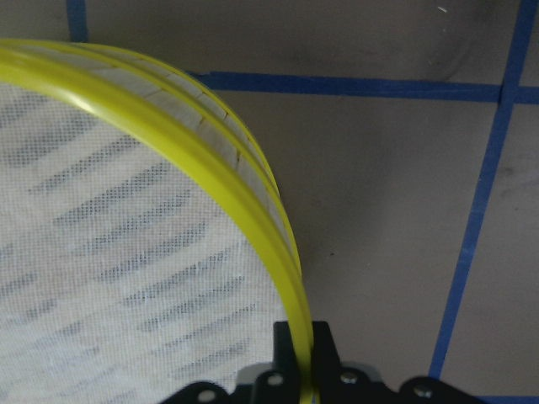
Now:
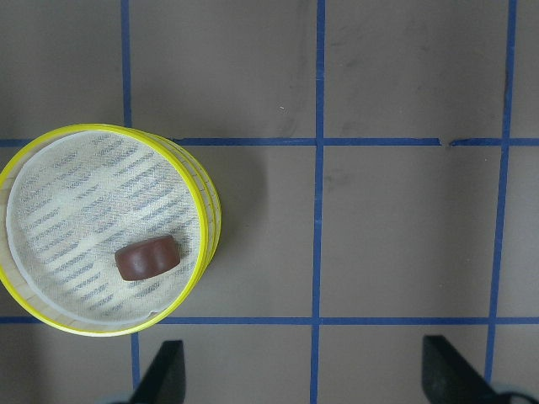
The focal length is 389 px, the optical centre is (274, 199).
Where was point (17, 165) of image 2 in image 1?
out of view
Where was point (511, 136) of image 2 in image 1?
out of view
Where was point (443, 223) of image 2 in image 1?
out of view
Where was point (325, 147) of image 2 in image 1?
[516, 108]
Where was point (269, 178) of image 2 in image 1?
[389, 166]
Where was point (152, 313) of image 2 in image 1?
out of view
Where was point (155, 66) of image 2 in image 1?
out of view
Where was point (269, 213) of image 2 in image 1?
[377, 233]
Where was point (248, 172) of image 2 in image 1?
[346, 154]
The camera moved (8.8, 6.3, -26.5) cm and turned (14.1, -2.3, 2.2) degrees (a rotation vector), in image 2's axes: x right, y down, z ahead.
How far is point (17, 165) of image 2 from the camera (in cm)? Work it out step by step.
Match in image 1: out of view, so can't triangulate
Estimated depth ≈ 38.0 cm
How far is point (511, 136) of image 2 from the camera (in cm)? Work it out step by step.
Match in image 1: out of view, so can't triangulate
Estimated depth ≈ 49.3 cm
